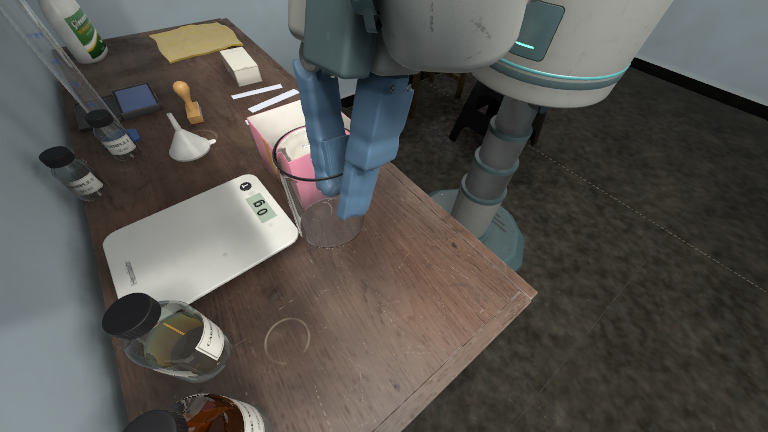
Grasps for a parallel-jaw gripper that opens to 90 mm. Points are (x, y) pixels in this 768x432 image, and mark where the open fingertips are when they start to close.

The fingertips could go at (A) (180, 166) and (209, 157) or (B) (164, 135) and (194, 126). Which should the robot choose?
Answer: B

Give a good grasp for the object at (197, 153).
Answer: [[168, 135], [191, 128]]

